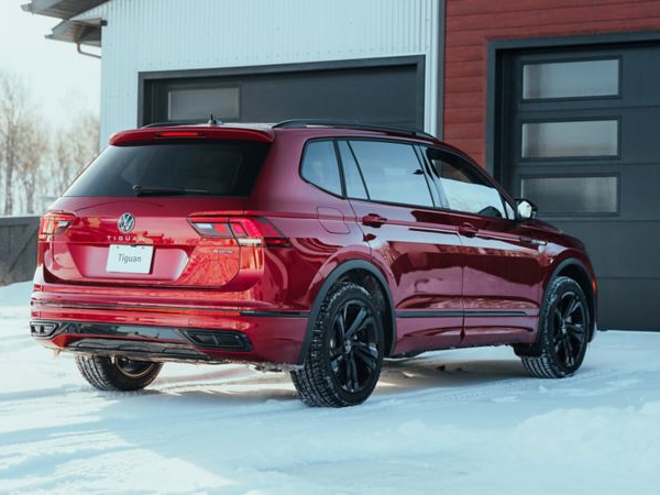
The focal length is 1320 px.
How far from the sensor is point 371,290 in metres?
7.50

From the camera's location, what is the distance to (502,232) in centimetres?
873

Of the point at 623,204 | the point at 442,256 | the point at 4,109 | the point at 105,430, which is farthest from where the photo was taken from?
the point at 4,109

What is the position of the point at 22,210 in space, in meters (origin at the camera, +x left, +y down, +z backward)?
(16.19, -1.94, -69.26)

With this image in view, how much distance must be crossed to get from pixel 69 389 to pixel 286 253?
78.4 inches

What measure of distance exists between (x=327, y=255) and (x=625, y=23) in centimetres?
747

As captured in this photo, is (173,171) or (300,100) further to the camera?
(300,100)

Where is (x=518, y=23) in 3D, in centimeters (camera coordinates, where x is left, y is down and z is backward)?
(-198, -235, -1387)

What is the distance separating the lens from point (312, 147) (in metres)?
7.25

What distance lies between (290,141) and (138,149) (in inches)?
34.7

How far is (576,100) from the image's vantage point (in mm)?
13680

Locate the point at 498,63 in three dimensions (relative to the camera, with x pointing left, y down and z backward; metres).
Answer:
(-1.79, -1.96, -14.04)

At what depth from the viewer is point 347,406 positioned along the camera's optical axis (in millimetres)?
7162

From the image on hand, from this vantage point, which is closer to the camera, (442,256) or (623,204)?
(442,256)

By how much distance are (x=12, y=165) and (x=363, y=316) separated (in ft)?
205

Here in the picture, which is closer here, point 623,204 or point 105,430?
point 105,430

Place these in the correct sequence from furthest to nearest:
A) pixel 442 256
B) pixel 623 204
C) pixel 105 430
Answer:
pixel 623 204 > pixel 442 256 > pixel 105 430

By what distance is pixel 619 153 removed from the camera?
44.3ft

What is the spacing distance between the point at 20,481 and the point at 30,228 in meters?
20.1

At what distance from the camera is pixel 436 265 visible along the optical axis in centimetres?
793

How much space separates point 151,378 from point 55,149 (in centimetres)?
6154

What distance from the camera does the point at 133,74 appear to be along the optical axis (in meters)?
15.8

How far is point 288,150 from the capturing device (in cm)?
701
